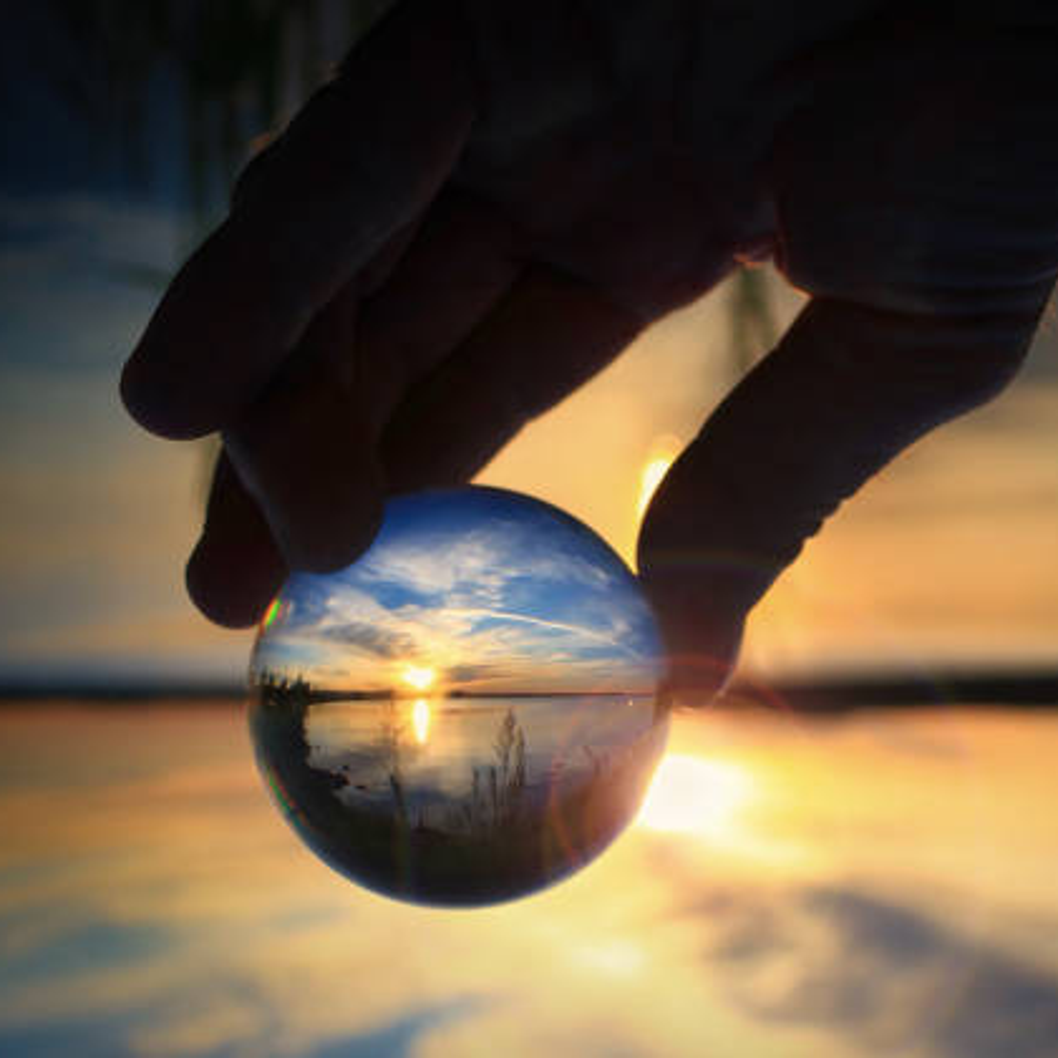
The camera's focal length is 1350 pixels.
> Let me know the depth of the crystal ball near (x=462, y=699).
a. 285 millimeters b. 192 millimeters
b. 192 millimeters
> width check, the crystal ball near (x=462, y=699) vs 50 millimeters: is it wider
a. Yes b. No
a. Yes
